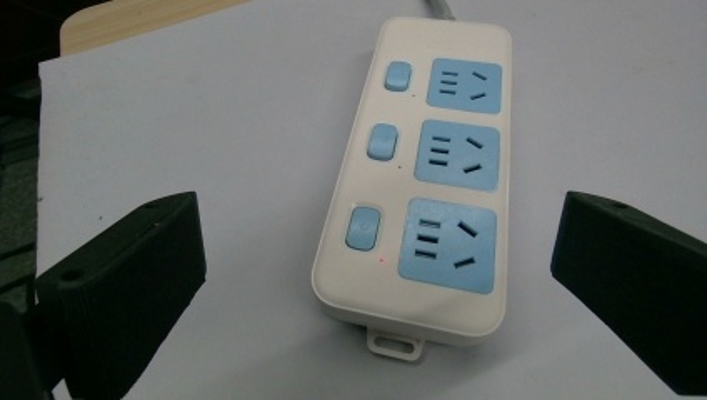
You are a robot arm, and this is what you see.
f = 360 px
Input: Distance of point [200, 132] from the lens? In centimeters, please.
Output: 21.0 cm, roughly.
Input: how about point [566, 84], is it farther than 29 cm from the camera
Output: nope
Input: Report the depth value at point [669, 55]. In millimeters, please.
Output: Around 215 mm.
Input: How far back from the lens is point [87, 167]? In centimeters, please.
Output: The depth is 20.3 cm.
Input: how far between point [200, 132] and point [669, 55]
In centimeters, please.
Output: Somewhere around 28.2 cm.
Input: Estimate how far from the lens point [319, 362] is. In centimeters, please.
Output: It's 14.7 cm away.
